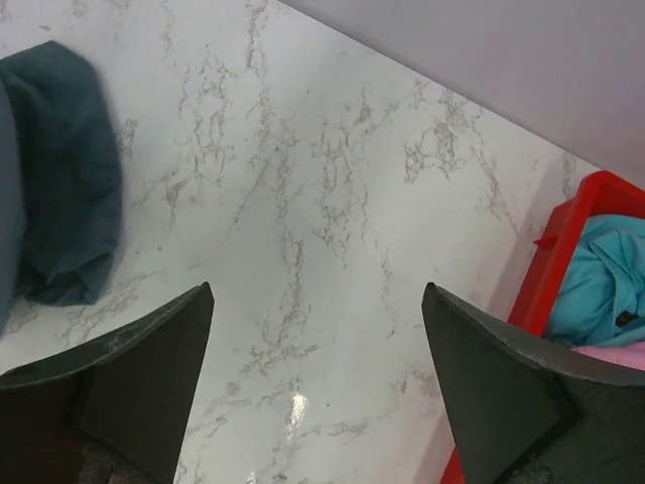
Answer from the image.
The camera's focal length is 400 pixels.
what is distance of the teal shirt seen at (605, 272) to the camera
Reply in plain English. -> Seen from the camera, the teal shirt seen at (605, 272) lies at a depth of 15.2 inches.
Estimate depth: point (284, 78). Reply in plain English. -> The distance between the camera and point (284, 78) comes out to 18.2 inches.
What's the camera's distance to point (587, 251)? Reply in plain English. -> From the lens, point (587, 251) is about 15.7 inches away.
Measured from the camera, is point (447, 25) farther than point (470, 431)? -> Yes
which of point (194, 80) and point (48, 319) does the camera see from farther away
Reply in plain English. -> Of point (194, 80) and point (48, 319), the one with the larger depth is point (194, 80).
